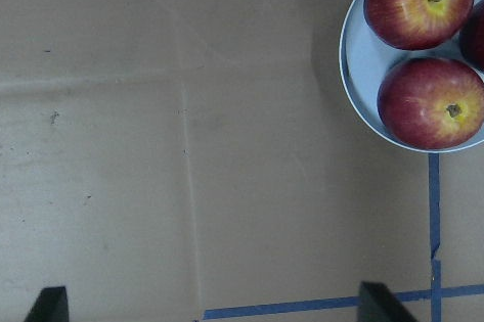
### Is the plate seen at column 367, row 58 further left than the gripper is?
No

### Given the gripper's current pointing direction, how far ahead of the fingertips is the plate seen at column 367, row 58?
27.9 cm or so.

